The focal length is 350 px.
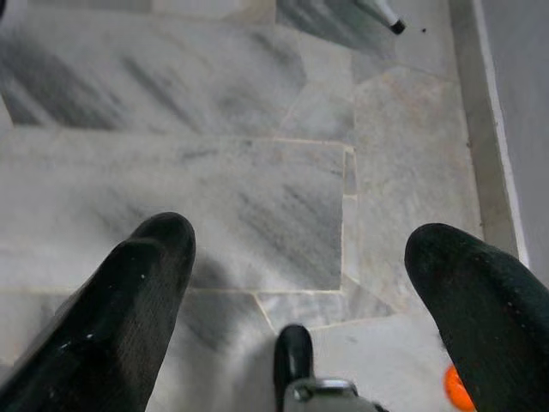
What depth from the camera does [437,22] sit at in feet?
3.151

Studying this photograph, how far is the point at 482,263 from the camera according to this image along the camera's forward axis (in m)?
0.072

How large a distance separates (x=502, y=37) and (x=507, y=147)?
10.27 inches

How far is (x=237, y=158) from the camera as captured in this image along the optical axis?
74.4cm

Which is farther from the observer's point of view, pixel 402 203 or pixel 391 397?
pixel 402 203

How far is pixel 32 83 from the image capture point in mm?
747

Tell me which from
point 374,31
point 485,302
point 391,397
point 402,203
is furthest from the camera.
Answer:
point 374,31

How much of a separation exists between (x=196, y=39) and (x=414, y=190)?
627 millimetres

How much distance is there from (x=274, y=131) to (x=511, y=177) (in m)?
0.509

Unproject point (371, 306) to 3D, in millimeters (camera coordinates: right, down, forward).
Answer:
(183, 197, 683)

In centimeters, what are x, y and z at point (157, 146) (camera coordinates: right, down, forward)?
(-25.0, -12.4, 72.9)

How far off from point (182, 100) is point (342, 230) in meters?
0.451

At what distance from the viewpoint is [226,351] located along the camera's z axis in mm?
619

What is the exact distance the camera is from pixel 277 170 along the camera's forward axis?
29.43 inches

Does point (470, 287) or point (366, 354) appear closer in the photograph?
point (470, 287)

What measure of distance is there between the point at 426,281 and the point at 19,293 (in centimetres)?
71.8

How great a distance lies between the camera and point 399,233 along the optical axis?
74.2 centimetres

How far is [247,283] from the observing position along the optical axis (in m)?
0.662

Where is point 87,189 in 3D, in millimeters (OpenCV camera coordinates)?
(-370, -32, 679)

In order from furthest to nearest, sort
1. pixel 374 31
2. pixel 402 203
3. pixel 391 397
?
pixel 374 31 > pixel 402 203 > pixel 391 397

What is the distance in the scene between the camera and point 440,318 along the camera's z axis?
0.087 meters

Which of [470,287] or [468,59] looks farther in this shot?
[468,59]

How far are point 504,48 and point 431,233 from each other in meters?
0.912
